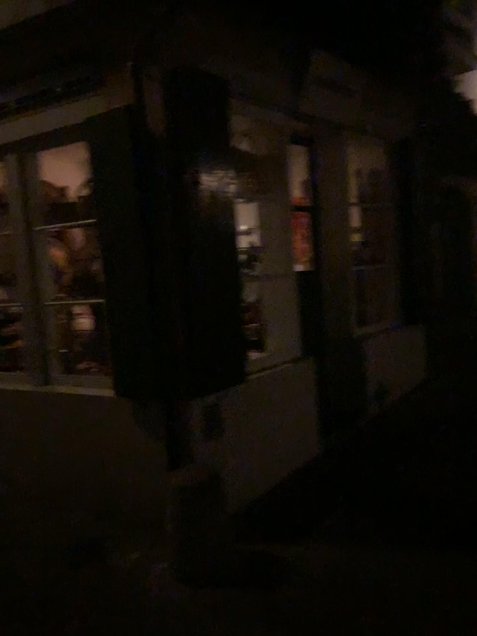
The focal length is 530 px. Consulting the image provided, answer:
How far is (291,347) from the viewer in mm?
4137

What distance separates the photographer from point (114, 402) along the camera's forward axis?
3166mm

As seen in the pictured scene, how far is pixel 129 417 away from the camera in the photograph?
312 centimetres

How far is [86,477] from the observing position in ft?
10.3

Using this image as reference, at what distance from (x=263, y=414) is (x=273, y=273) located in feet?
3.63

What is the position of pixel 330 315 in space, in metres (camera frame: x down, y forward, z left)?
(0.04, 4.52, -0.79)

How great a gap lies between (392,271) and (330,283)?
2.41ft

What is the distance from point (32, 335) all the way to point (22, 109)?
1412 mm

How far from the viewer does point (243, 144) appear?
12.7 feet

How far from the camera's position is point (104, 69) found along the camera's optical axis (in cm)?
288

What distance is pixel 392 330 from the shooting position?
475cm

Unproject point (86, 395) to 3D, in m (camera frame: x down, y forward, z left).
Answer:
(0.51, 3.21, 0.91)

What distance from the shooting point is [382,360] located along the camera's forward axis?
4578mm

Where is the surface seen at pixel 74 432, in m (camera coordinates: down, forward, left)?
(0.75, 3.29, 1.01)

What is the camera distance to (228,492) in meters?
3.11
